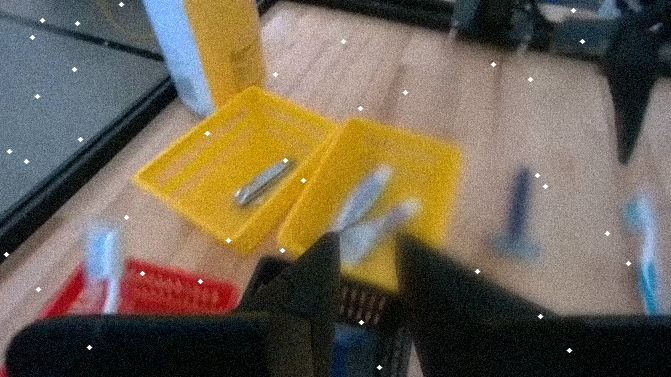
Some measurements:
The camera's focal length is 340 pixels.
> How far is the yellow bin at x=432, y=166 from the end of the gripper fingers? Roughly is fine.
235 millimeters in a straight line.
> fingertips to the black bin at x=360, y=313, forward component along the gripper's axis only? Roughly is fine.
109 millimeters or so.
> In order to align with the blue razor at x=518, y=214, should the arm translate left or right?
Right, as far as I can tell.
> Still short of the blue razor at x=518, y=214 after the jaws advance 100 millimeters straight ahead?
yes
